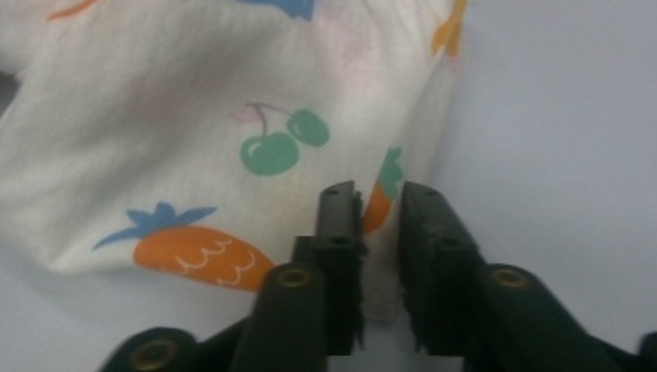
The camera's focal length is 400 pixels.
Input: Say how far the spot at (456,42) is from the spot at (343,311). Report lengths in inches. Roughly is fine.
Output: about 3 in
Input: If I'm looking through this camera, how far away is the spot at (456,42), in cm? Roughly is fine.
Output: about 11 cm
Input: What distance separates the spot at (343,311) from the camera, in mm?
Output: about 71 mm
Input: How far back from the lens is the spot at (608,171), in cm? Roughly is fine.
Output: about 13 cm
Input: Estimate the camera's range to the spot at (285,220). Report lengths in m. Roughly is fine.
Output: about 0.09 m
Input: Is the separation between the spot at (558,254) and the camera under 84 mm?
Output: no
